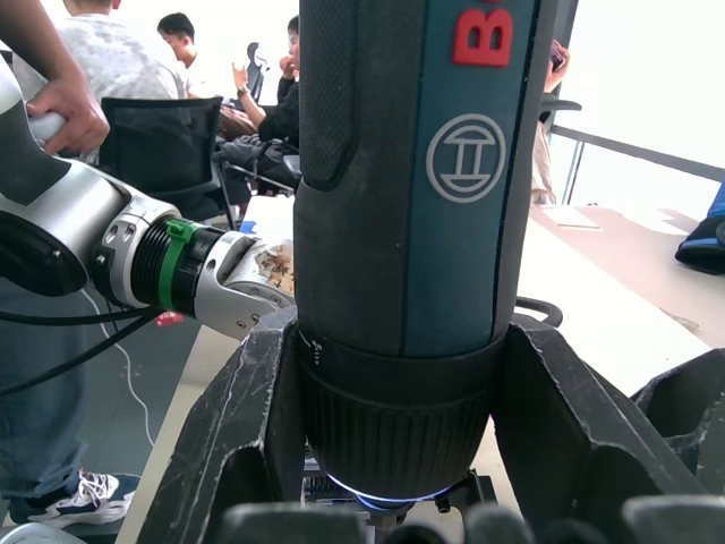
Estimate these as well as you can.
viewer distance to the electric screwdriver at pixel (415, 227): 6.2 centimetres
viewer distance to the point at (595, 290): 42.1 centimetres
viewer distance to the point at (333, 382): 7.4 centimetres
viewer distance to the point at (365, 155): 6.1 centimetres
